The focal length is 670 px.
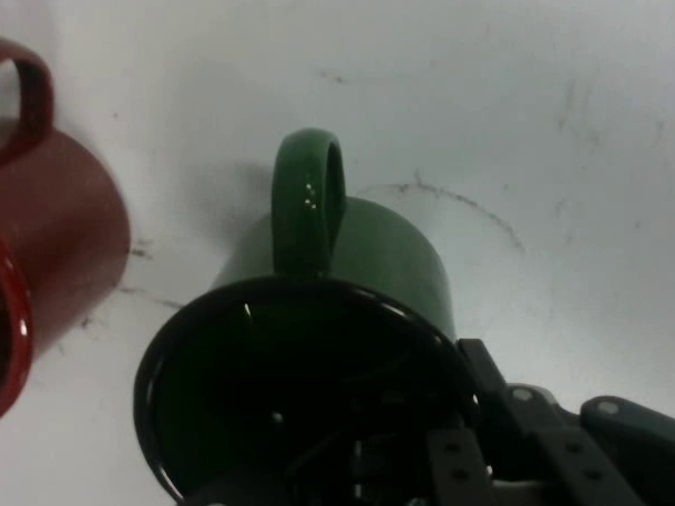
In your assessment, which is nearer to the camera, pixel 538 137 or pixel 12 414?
pixel 538 137

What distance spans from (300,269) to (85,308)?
13.5cm

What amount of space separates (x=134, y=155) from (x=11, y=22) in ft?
0.202

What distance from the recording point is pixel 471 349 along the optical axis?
166 mm

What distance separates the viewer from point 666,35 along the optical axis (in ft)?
0.739

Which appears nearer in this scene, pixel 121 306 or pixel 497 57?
pixel 497 57

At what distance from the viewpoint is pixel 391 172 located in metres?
0.245

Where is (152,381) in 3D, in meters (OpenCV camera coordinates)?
(-0.041, 0.029, 0.149)

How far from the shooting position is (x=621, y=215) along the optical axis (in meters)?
0.243

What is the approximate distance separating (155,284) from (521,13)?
0.556ft

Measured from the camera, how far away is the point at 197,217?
0.851 ft

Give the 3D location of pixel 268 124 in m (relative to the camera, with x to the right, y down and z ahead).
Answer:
(-0.025, -0.047, 0.244)

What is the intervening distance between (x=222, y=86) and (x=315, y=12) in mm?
42

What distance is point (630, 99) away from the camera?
231mm

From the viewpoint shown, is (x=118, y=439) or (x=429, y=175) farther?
(x=118, y=439)

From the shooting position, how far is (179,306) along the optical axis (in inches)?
10.75

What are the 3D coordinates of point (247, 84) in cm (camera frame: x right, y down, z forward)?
(-3.2, -6.0, 24.0)

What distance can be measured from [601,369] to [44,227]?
209 millimetres

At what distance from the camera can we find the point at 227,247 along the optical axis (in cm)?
26.1

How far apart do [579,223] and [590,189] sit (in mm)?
13

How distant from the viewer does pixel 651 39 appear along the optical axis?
0.226 metres
